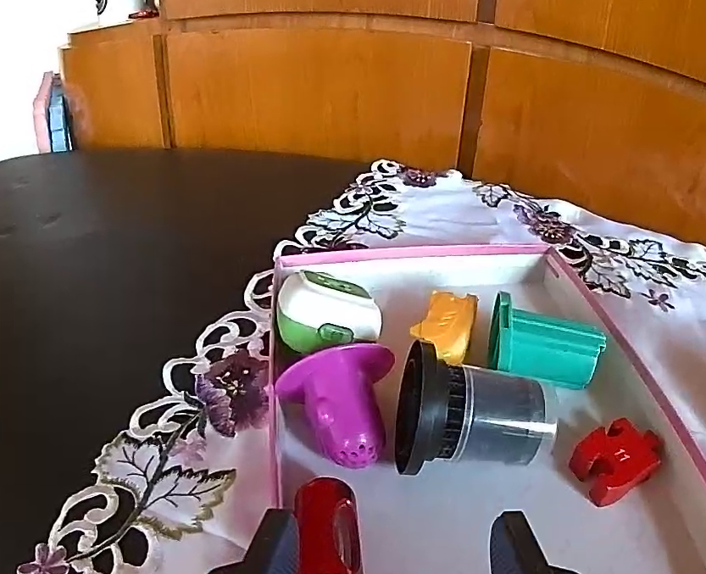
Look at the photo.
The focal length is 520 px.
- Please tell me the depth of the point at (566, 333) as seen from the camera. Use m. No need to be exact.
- roughly 0.25 metres
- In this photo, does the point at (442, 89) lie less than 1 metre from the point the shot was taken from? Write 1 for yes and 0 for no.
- 1
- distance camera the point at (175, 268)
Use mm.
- roughly 384 millimetres
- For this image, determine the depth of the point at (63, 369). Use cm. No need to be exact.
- roughly 29 centimetres
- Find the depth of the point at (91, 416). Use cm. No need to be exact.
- roughly 26 centimetres
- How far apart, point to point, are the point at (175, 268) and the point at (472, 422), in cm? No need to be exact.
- roughly 27 centimetres
